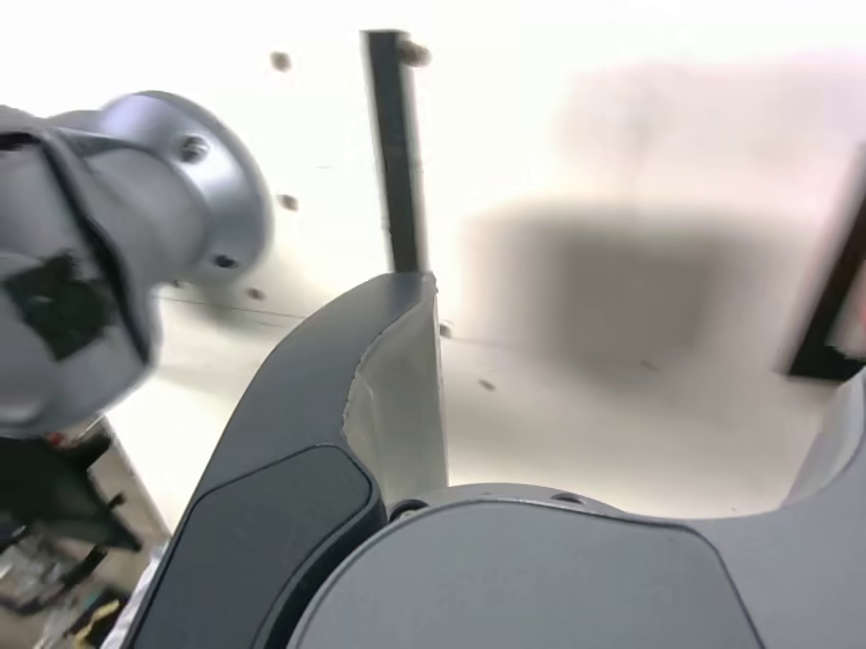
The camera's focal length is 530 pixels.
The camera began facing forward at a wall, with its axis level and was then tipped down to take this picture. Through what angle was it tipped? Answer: 51 deg
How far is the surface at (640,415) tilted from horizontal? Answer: 0 deg
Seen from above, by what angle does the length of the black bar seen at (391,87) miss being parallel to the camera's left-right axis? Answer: 86 deg
